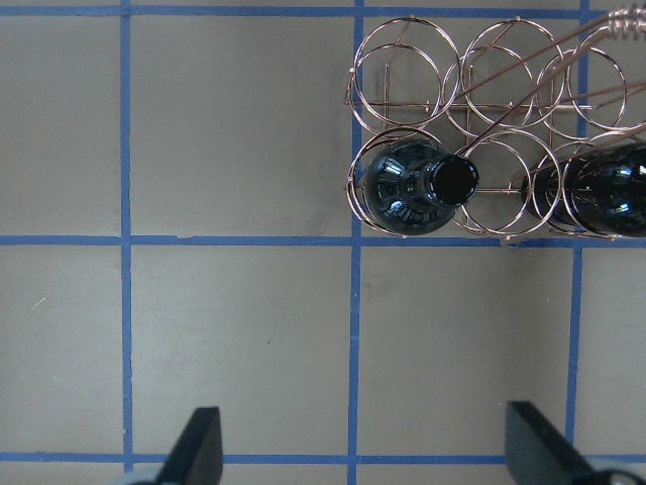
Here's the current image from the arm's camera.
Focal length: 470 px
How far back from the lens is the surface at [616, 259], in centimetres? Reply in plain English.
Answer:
In this image, the depth of the surface at [616, 259] is roughly 50.1 cm.
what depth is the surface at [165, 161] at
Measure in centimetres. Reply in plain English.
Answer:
The surface at [165, 161] has a depth from the camera of 49.1 cm.
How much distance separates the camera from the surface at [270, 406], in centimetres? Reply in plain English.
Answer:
The surface at [270, 406] sits 50.8 cm from the camera.
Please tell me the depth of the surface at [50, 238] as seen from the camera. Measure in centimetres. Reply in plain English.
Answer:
The distance from the camera to the surface at [50, 238] is 49.5 cm.
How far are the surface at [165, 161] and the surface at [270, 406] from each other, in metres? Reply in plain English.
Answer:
Between the surface at [165, 161] and the surface at [270, 406], the distance is 0.286 m.
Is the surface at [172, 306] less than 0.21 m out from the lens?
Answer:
no
